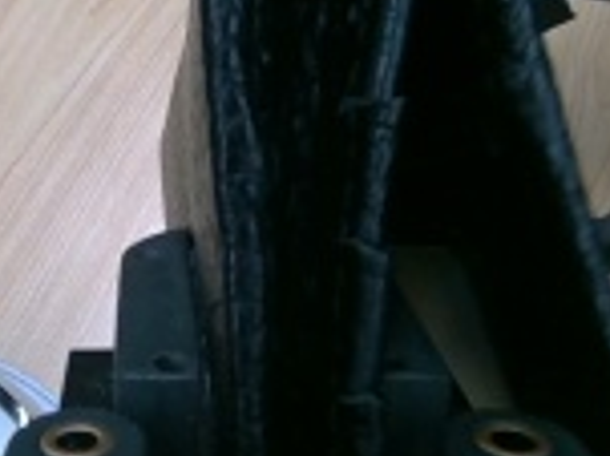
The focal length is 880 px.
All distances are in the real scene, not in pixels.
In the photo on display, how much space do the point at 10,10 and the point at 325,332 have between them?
1.182ft

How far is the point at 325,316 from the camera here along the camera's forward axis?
0.083m

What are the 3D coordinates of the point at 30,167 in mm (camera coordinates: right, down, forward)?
(-118, -26, 363)

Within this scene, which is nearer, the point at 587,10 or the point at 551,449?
the point at 551,449

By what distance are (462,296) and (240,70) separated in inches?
1.82

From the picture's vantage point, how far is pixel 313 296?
0.276 feet

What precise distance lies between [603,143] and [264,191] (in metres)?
0.330

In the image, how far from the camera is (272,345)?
8.2 centimetres

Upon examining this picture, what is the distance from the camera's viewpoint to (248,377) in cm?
7.9

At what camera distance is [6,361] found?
1.073 ft

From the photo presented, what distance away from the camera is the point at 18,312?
33.7 cm

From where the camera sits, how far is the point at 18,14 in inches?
15.55

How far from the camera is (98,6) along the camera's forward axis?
400 mm

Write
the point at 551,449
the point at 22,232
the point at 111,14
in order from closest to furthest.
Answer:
the point at 551,449
the point at 22,232
the point at 111,14

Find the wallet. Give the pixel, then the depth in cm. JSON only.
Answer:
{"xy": [369, 151], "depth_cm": 8.4}

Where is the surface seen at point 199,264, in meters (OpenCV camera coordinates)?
(-0.012, 0.004, 0.097)

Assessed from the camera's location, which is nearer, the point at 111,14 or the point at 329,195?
the point at 329,195
